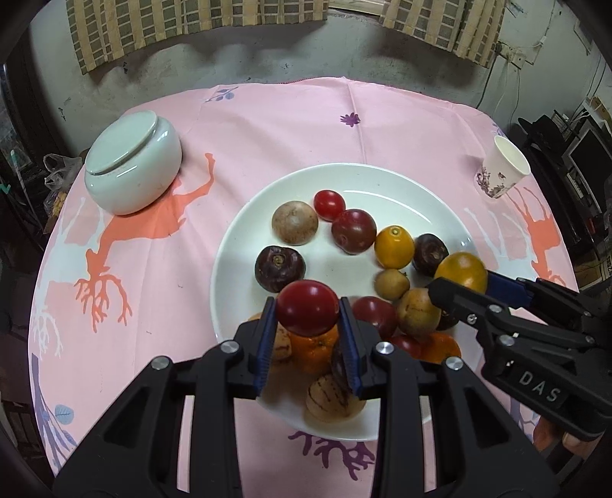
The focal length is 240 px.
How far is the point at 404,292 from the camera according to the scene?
182mm

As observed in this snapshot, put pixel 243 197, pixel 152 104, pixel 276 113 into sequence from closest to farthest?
pixel 243 197 < pixel 276 113 < pixel 152 104

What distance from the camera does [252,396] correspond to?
65mm

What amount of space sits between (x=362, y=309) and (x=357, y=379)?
0.096 metres

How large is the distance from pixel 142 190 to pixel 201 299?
140 millimetres

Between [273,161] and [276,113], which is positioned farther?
[276,113]

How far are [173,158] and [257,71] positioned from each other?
69.0 centimetres

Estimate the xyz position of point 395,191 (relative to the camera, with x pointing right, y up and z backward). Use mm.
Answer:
(97, 57, -239)

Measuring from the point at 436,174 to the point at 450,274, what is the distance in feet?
0.680

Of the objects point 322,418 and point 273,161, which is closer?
point 322,418

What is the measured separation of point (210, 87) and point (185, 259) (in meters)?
0.823

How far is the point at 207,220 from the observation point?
23.1 cm

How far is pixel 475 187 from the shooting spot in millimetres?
277

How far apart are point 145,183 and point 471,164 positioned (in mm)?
458

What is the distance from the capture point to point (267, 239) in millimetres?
214

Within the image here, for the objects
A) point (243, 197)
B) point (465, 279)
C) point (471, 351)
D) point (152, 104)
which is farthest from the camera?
point (152, 104)

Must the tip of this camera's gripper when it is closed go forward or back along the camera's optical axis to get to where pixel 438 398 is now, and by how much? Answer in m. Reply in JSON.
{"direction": "back", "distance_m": 0.073}

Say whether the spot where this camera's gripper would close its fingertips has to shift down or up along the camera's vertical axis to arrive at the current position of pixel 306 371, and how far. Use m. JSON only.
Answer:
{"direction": "down", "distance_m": 0.052}

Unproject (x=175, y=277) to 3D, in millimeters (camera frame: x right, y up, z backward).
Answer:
(-126, -32, -200)

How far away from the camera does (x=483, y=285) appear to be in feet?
0.393

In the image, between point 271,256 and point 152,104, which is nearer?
point 271,256

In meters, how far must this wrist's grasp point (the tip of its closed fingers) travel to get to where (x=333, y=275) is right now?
0.084

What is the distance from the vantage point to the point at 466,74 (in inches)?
24.41

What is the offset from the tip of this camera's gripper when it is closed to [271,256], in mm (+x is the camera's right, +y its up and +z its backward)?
(-28, 24, -61)

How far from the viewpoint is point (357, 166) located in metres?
0.238

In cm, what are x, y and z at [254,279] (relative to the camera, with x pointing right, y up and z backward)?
(-4.5, -3.1, -19.8)

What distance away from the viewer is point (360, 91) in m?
0.354
